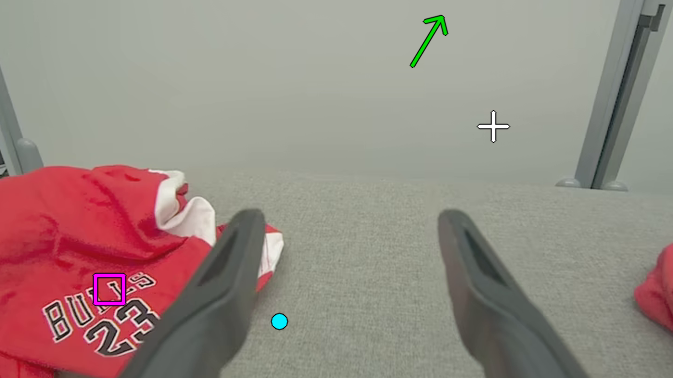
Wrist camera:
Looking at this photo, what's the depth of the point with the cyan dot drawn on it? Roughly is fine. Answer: It's about 26 cm away.
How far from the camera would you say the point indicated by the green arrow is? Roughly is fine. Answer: The camera is 62 cm from the point indicated by the green arrow.
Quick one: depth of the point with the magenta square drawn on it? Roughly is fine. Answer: I'd estimate 28 cm.
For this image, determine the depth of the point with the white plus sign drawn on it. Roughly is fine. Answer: I'd say 68 cm.
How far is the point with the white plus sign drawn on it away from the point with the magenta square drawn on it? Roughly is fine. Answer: Somewhere around 57 cm.
